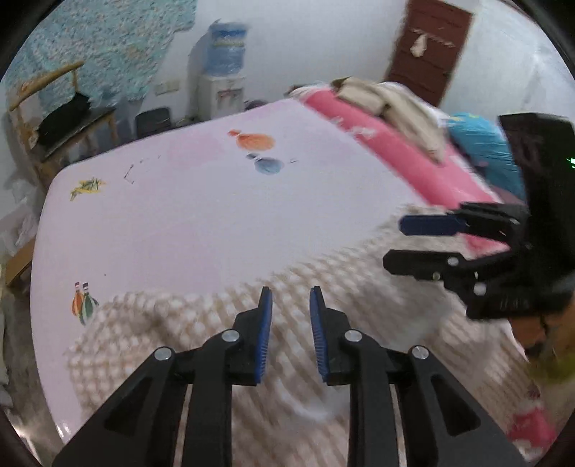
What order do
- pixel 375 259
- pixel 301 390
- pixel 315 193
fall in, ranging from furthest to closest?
pixel 315 193 → pixel 375 259 → pixel 301 390

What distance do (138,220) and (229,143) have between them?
0.663 ft

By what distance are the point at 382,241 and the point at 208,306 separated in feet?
0.604

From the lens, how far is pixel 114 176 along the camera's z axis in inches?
10.03

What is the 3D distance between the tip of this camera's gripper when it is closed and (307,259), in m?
0.092

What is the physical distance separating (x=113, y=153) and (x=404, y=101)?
66.3 centimetres

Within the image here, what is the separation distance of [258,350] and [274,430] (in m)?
0.084

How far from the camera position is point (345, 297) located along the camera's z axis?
6.62 inches

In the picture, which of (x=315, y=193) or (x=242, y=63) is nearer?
(x=315, y=193)

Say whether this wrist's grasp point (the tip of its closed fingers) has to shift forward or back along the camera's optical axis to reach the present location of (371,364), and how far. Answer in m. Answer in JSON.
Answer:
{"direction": "back", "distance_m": 0.069}

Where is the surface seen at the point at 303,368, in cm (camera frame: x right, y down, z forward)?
(1.1, 8.4, 12.9)

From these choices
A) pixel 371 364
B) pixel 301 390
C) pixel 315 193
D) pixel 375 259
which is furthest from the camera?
pixel 315 193

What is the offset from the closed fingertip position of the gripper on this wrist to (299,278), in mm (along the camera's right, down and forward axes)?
(11, -4, 47)

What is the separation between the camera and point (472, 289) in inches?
3.89

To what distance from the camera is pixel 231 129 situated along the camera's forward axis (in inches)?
14.66

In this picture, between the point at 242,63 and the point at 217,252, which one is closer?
the point at 217,252

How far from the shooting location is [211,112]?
48.23 inches

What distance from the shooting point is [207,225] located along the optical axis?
22.6 centimetres

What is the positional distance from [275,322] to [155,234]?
0.162m

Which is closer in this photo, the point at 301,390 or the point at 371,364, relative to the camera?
the point at 371,364

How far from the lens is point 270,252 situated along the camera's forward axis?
0.216 metres

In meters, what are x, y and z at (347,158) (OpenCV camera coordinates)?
(0.102, -0.139, 0.344)

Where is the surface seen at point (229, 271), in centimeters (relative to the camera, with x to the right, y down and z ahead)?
(-5.2, 2.8, 19.8)

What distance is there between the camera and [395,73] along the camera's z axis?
1.844 m

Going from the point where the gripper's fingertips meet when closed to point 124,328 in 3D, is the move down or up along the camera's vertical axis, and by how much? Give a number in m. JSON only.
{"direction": "down", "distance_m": 0.034}

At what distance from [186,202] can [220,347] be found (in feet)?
0.718

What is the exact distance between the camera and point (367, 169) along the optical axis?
33.8cm
